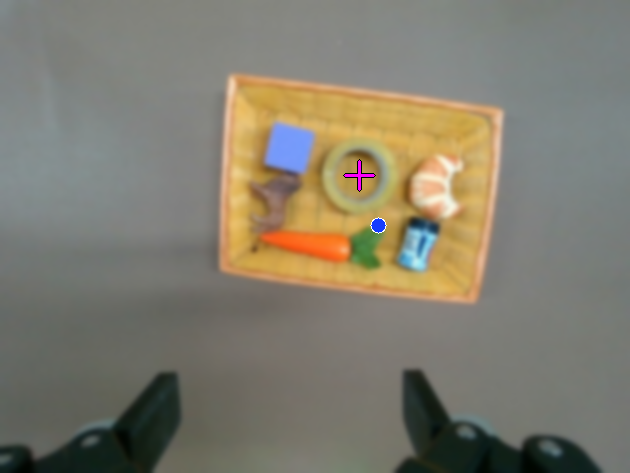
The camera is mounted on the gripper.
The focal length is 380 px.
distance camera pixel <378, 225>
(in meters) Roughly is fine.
0.62
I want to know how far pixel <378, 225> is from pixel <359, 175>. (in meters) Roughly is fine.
0.09
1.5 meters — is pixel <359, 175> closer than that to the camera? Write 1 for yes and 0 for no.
1
